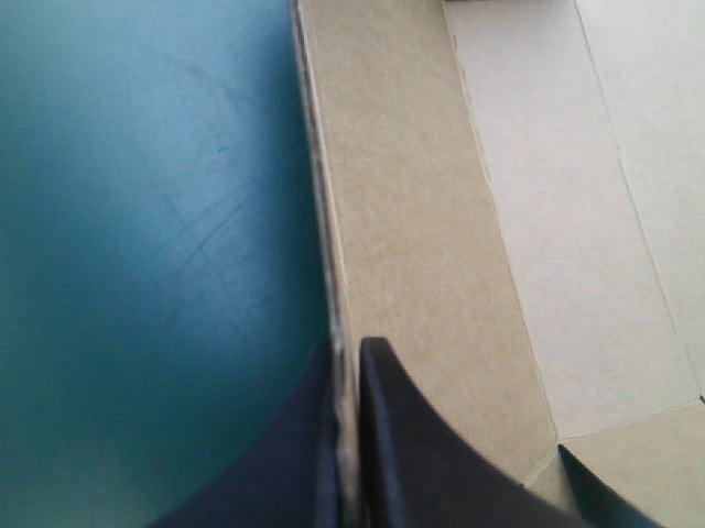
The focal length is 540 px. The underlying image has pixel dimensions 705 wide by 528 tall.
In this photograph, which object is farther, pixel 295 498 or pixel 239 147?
pixel 239 147

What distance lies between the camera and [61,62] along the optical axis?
31.5cm

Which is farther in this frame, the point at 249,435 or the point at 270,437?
the point at 249,435

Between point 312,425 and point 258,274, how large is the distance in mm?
224

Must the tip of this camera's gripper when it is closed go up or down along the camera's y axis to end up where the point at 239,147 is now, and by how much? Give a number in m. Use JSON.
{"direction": "up", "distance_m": 0.084}

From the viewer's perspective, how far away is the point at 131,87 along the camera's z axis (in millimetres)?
319

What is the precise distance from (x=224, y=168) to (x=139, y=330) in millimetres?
102

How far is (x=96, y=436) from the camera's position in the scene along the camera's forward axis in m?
0.280

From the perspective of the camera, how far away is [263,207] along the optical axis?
0.311 meters

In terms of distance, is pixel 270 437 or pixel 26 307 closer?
pixel 270 437

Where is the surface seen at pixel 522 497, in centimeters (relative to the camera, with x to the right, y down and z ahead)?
(2.0, 3.0, 6.3)

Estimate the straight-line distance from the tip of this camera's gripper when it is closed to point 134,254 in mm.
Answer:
216

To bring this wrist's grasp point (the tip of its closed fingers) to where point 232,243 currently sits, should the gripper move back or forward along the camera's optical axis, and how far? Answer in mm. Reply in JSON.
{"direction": "forward", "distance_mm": 189}

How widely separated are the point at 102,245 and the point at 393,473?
0.269m

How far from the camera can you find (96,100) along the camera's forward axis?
0.314 m

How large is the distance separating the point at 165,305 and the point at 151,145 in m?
0.093

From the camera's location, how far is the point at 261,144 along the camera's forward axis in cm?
32.0

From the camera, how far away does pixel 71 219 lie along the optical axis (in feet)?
0.980

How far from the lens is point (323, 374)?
0.323 feet

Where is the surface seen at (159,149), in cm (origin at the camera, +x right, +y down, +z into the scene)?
(-10.9, -5.1, 31.5)

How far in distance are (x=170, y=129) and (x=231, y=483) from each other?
0.926ft

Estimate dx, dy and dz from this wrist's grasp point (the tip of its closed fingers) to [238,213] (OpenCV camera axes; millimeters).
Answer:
(-64, -45, 192)

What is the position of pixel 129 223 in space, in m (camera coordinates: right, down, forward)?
(-0.121, -0.007, 0.303)

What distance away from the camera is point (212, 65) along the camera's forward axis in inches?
12.97

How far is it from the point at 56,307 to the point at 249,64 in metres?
0.176
